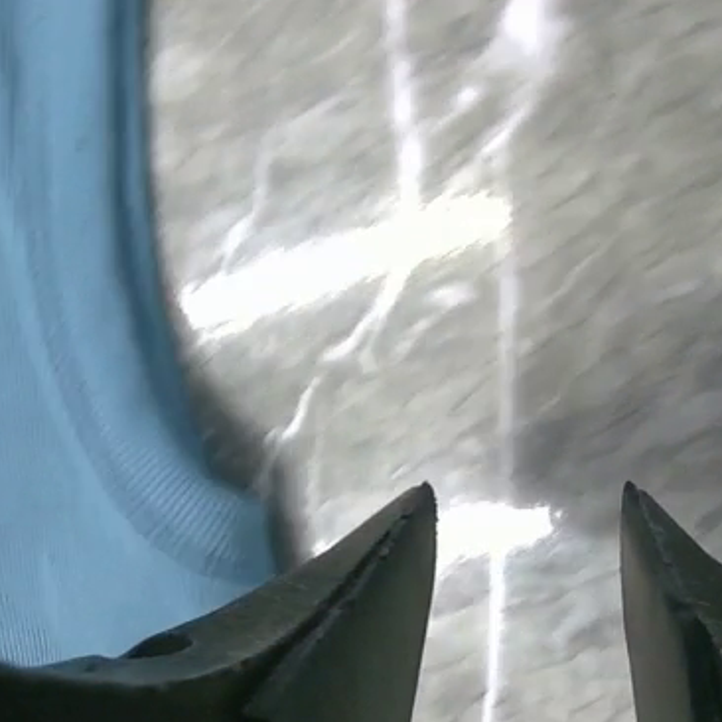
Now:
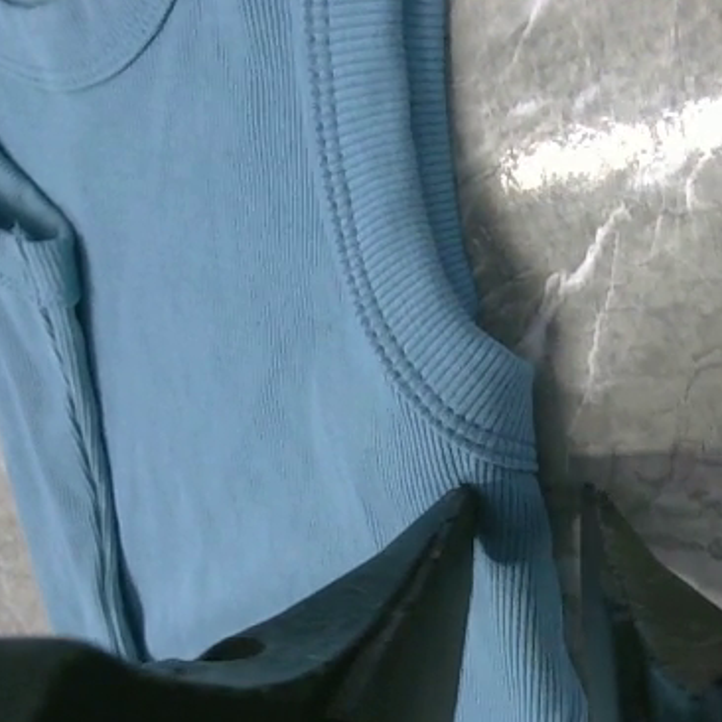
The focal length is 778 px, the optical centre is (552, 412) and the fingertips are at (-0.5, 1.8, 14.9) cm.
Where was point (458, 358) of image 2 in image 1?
[202, 509]
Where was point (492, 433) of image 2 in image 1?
[238, 564]
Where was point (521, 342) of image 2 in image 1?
[252, 485]
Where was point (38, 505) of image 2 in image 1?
out of view
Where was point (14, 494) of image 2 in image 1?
out of view
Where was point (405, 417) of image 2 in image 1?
[158, 569]
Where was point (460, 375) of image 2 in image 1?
[205, 523]
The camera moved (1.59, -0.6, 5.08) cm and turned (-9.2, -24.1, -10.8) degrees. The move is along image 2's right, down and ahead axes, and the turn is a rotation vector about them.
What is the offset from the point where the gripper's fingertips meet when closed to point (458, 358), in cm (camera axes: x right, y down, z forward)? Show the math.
Same point in image 1: (202, 509)
Lens distortion: small
Without the rotation = (202, 509) rotated by (9.2, 24.1, 10.8) degrees = (550, 348)
Disparity in x = 550 − 458 = 92 px
Pixels from centre = 550 − 552 = -2 px
Depth = (focal length × move right − pixels from centre × move ahead) ÷ disparity = (778 × 1.59 − (-2) × 5.08) ÷ 92 = (1237.02 − (-10.16)) ÷ 92 = 1247.18 ÷ 92 = 13.6 cm
Right of the camera = (x − centre x) × depth ÷ focal length = (458 − 552) × 13.6 ÷ 778 = -1.6 cm
Down from the camera = (y − centre y) × depth ÷ focal length = (358 − 412) × 13.6 ÷ 778 = -0.9 cm
From the fingertips = (right, down, depth) − fingertips = (-1.6, -0.9, 13.6) − (-0.5, 1.8, 14.9) = (-1.1, -2.7, -1.3) cm
Between the fingers? no
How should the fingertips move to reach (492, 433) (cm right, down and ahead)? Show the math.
Same point in image 1: (238, 564)
Lens distortion: small
Without the rotation = (238, 564) rotated by (9.2, 24.1, 10.8) degrees = (572, 403)
Disparity in x = 572 − 492 = 80 px
Pixels from centre = 572 − 552 = 20 px
Depth = (focal length × move right − pixels from centre × move ahead) ÷ disparity = (778 × 1.59 − 20 × 5.08) ÷ 80 = (1237.02 − 101.6) ÷ 80 = 1135.42 ÷ 80 = 14.2 cm
Right of the camera = (x − centre x) × depth ÷ focal length = (492 − 552) × 14.2 ÷ 778 = -1.1 cm
Down from the camera = (y − centre y) × depth ÷ focal length = (433 − 412) × 14.2 ÷ 778 = 0.4 cm
From the fingertips = (right, down, depth) − fingertips = (-1.1, 0.4, 14.2) − (-0.5, 1.8, 14.9) = (-0.6, -1.4, -0.7) cm
Between the fingers? maybe
